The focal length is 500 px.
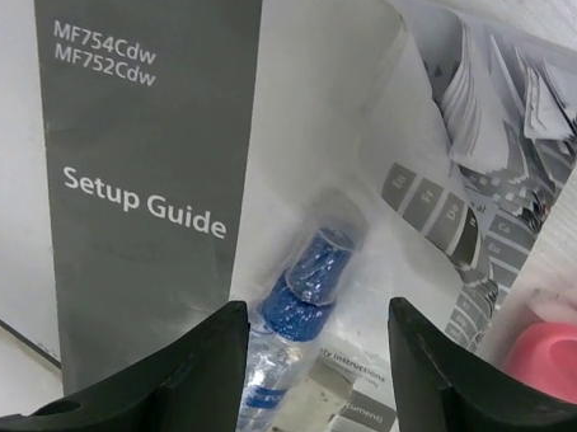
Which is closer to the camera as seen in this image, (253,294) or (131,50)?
(131,50)

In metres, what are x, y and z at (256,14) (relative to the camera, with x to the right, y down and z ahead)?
(-0.009, -0.059, 0.151)

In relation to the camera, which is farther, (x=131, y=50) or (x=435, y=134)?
(x=131, y=50)

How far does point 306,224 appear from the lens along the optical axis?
179 millimetres

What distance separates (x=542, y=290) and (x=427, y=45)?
110 millimetres

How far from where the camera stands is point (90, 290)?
0.238m

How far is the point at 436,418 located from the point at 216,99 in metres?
0.128

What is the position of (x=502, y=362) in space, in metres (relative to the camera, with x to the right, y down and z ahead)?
(0.088, 0.060, 0.195)

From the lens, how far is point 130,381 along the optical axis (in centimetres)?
8.7

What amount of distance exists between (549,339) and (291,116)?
0.114 meters

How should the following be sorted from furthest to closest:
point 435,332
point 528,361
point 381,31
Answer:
1. point 528,361
2. point 381,31
3. point 435,332

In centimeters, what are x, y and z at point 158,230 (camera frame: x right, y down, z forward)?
(-5.2, 0.6, 20.8)

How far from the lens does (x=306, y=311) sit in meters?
0.170

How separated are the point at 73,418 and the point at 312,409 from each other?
0.154 m

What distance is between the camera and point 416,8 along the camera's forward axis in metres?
0.125

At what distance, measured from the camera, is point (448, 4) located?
0.482 feet

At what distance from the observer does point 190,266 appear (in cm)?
21.1

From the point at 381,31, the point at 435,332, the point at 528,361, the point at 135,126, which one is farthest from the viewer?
the point at 135,126

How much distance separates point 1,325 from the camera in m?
0.286

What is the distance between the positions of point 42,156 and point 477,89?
0.580 ft

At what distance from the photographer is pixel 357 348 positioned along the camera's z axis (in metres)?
0.195

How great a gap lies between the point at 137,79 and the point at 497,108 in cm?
12.3

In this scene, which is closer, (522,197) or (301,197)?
(522,197)
